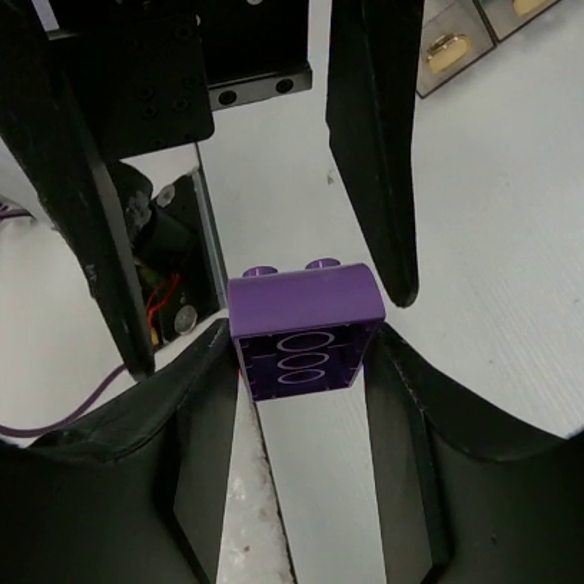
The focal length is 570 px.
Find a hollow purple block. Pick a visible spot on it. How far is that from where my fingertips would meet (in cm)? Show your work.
Where the fingertips would meet: pixel (301, 331), depth ≈ 14.9 cm
Hollow purple block: pixel (304, 327), depth ≈ 11.4 cm
Forward = object depth - fingertip depth = 11.4 - 14.9 = -3.5 cm
Right of the fingertips ≈ 0.0 cm
Down from the fingertips ≈ -0.6 cm
Total distance = √(forward² + right² + down²) = √((-3.5)² + 0.0² + (-0.6)²) = 3.6 cm
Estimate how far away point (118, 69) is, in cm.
15.7
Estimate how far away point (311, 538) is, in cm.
40.5
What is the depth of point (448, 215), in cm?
44.5
